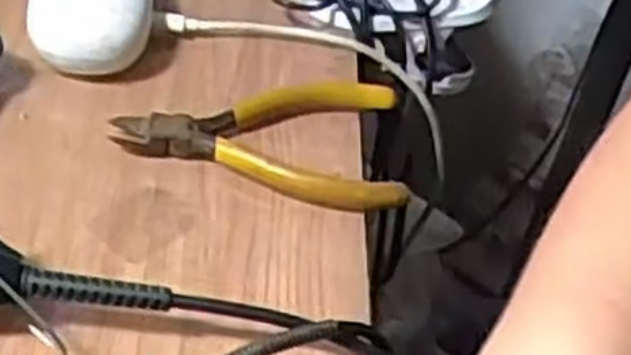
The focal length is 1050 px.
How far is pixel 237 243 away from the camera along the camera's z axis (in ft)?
1.304

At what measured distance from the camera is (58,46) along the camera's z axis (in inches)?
17.69

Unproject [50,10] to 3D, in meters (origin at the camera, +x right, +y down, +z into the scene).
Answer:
(-0.117, -0.074, 0.457)

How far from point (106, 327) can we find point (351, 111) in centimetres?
16.7

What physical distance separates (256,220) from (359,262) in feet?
0.143

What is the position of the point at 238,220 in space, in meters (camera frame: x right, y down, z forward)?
(-0.030, 0.017, 0.412)

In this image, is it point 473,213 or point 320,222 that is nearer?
point 320,222

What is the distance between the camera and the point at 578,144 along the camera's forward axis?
4.082 ft

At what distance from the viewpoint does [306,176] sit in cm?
41.4

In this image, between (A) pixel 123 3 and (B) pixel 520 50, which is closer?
(A) pixel 123 3

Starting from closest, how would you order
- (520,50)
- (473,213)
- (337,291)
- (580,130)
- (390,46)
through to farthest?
(337,291), (390,46), (580,130), (520,50), (473,213)

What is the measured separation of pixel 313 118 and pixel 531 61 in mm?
1032

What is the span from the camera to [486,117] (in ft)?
4.906

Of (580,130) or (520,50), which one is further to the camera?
(520,50)

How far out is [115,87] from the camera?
0.463 metres

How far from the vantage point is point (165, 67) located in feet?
1.583

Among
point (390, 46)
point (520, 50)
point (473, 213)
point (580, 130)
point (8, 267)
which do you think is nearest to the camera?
point (8, 267)

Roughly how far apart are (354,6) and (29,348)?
0.866ft

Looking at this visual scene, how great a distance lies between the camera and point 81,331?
35.1 centimetres

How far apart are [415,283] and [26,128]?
0.681 m

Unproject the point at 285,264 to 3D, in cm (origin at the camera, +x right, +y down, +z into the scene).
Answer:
(-1.1, 3.3, 39.3)

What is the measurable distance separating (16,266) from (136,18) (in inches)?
6.33

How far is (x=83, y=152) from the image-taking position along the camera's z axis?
1.376 feet
